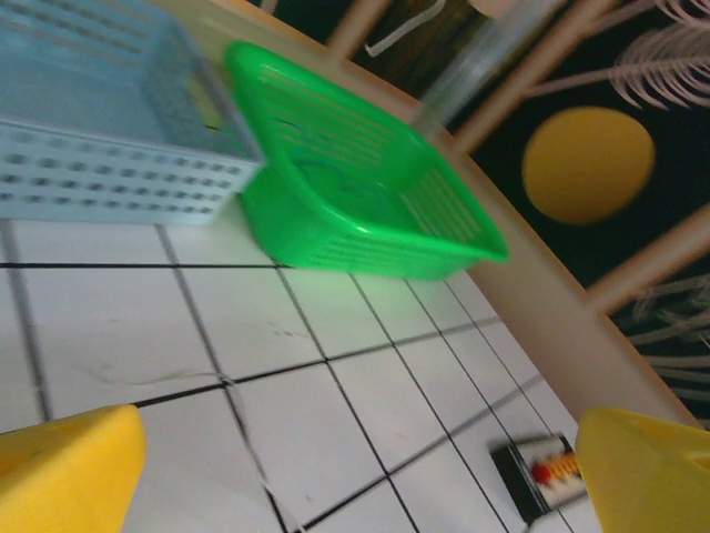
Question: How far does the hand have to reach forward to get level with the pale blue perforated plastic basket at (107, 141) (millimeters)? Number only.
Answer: 188

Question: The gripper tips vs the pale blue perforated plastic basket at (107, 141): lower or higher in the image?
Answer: lower

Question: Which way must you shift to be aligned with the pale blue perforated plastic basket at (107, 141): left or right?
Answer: left

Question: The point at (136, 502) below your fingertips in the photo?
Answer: yes

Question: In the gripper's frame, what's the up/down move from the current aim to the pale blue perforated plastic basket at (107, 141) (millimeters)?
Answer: up 26

